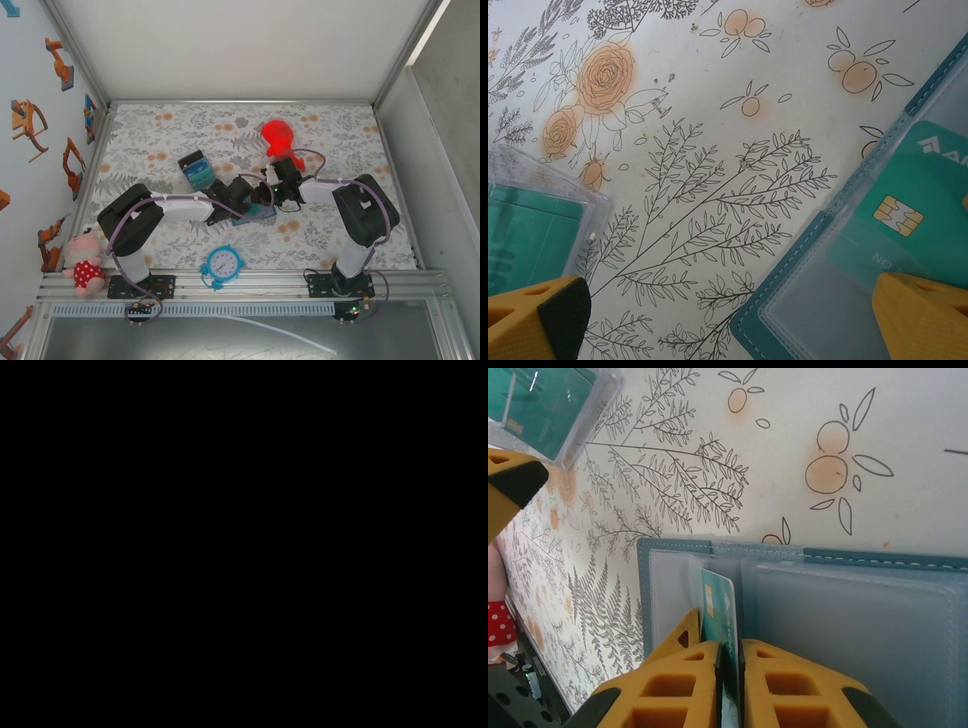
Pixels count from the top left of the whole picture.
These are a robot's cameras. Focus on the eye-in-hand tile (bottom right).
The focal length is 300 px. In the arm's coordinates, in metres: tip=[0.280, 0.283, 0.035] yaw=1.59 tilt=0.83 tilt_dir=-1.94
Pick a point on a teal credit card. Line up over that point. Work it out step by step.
Teal credit card: pixel (718, 607)
Going straight down, the gripper lands at: (760, 639)
Gap right in the image: about -0.010 m
Gap up in the image: about 0.012 m
Image right, in the arm's axes = (cos(yaw), sin(yaw)) = (cos(1.59), sin(1.59)) = (-0.019, 1.000)
Image up, in the arm's axes = (-sin(yaw), cos(yaw)) = (-1.000, -0.019)
Move = gap right * image right + gap up * image up = -0.010 * (-0.019, 1.000) + 0.012 * (-1.000, -0.019) = (-0.012, -0.010) m
New position = tip + move = (0.280, 0.283) + (-0.012, -0.010) = (0.268, 0.273) m
Length of the move = sqrt((-0.012)^2 + (-0.010)^2) = 0.016 m
Lined up before moving (within 0.02 m)? 0.016 < 0.02, so yes
